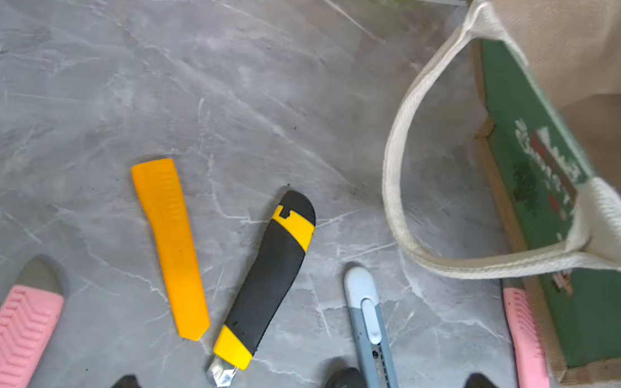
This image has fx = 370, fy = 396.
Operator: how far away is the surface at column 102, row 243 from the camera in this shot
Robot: Somewhere near 11.3 in.
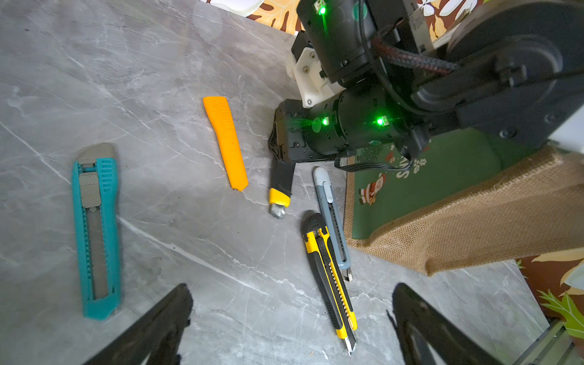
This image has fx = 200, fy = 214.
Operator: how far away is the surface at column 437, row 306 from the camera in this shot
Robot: Somewhere near 13.5 in.
